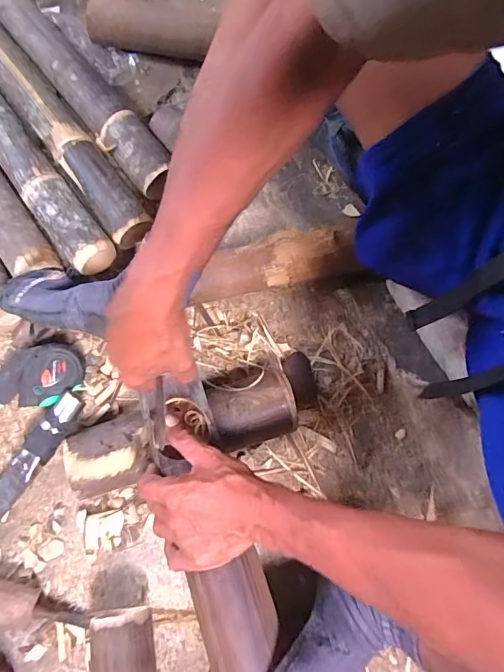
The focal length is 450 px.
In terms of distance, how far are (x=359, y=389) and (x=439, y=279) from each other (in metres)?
0.202

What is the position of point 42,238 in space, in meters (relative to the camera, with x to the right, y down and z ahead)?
(-0.295, -0.139, 0.599)

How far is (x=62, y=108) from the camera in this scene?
647mm

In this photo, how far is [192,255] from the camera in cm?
33.9

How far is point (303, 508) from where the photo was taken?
397mm

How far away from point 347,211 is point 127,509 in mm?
520

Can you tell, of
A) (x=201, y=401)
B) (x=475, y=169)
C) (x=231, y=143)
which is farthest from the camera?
(x=201, y=401)

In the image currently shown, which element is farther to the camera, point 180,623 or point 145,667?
point 180,623

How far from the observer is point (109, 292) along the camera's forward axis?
50.8 cm

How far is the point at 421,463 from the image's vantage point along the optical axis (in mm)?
617

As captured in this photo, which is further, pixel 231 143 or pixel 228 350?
pixel 228 350

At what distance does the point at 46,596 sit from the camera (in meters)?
0.510

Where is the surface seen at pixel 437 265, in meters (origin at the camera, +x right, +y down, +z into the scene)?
(0.184, -0.073, 0.472)

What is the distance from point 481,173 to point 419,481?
1.279 feet

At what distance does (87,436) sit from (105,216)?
0.296 metres

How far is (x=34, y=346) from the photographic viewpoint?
21.17 inches

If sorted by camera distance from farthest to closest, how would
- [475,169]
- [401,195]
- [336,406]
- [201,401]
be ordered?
[336,406] → [201,401] → [401,195] → [475,169]

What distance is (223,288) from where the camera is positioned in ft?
1.947

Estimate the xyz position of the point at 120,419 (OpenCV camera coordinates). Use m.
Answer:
(-0.163, 0.100, 0.546)

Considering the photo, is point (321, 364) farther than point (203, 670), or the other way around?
point (321, 364)

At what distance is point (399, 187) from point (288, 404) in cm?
27.4

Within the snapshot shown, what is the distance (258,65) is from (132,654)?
527mm

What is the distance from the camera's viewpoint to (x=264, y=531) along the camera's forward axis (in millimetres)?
419
